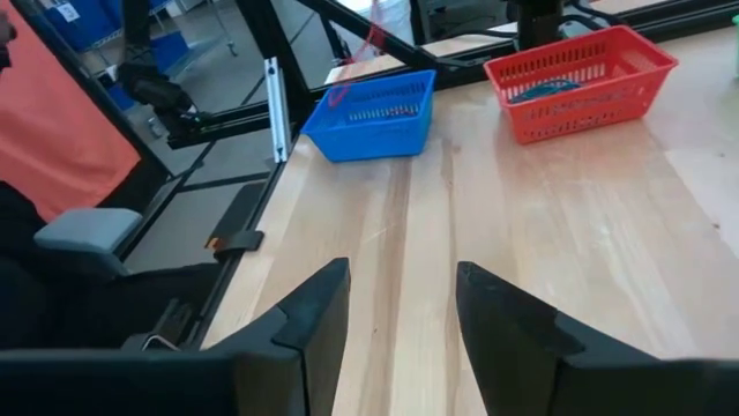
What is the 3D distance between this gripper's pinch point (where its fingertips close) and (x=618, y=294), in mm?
223

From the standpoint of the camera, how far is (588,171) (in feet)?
1.135

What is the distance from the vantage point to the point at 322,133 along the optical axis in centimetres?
44.8

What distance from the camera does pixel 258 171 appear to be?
7.296ft

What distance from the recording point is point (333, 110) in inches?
20.17

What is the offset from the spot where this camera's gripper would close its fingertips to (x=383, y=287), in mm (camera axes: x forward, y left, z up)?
(214, -1, -49)

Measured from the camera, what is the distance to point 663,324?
0.773ft

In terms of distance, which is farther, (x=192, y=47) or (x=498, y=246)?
(x=192, y=47)

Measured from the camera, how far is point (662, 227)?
0.283 meters

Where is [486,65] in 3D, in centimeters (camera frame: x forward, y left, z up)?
(43.1, -13.4, 16.7)

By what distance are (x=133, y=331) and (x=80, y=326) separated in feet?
0.309

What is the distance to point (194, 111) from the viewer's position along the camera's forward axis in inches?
26.47

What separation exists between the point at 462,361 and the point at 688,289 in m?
0.157

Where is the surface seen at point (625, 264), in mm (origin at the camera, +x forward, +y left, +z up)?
(271, -186, -40)

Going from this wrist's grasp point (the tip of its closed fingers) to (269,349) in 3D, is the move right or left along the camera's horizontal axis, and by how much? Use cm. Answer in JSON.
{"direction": "left", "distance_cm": 2.6}

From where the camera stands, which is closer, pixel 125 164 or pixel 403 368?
pixel 403 368

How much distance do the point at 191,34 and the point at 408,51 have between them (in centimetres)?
433.8

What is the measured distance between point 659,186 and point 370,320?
26.6 centimetres

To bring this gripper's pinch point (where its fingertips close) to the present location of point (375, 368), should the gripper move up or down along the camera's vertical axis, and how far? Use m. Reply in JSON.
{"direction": "down", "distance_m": 0.098}

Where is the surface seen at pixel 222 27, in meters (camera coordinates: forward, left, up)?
(4.336, 1.732, 2.127)

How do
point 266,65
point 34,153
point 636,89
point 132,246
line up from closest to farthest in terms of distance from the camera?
1. point 636,89
2. point 266,65
3. point 34,153
4. point 132,246

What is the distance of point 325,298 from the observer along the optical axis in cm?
7.8

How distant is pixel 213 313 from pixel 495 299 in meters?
0.346

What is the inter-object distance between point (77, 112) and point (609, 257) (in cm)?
239.7

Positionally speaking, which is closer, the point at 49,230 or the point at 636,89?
the point at 636,89

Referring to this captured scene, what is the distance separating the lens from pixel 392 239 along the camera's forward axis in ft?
1.183

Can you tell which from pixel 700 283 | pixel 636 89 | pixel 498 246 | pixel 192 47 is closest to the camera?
pixel 700 283
